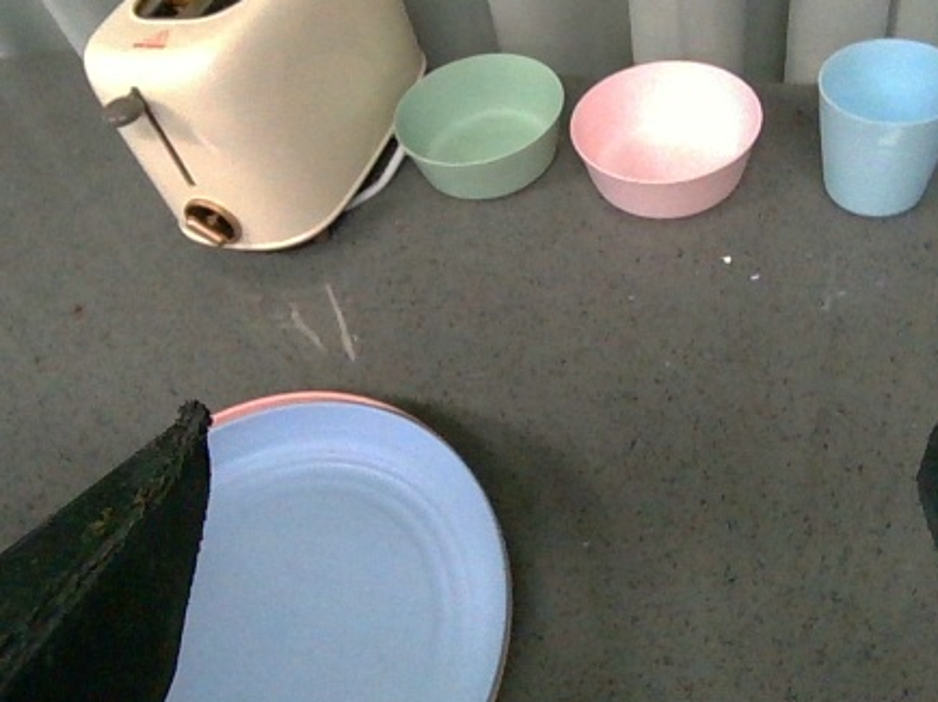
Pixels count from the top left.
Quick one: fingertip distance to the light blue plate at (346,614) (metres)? roughly 0.333 m
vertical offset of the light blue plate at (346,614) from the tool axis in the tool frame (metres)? 0.270 m down
